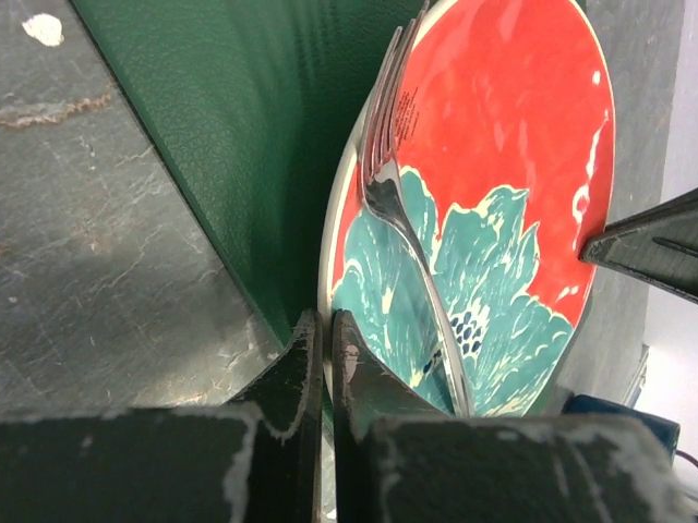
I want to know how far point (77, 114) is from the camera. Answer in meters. 0.105 m
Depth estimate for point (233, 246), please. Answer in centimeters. 14.3 cm
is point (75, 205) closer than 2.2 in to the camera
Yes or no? no
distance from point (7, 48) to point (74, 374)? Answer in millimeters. 75 mm
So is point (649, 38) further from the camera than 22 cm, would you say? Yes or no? yes
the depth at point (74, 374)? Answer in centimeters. 11.5 cm
